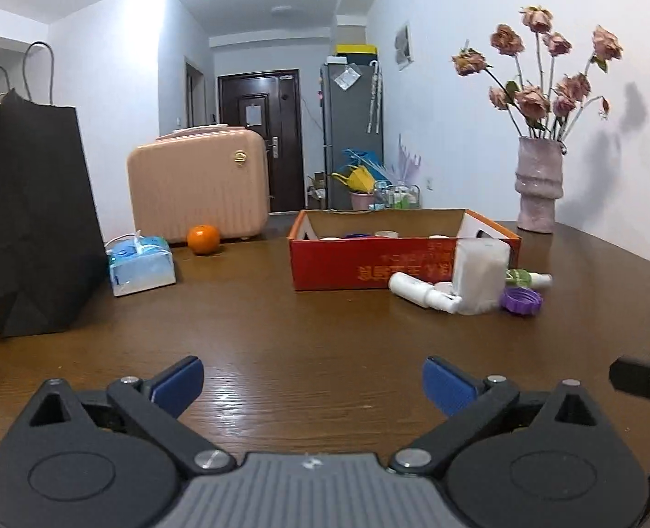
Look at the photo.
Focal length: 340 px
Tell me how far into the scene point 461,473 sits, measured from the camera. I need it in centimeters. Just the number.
4.9
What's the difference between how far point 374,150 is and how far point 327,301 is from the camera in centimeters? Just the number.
268.4
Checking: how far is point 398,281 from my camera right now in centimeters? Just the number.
41.5
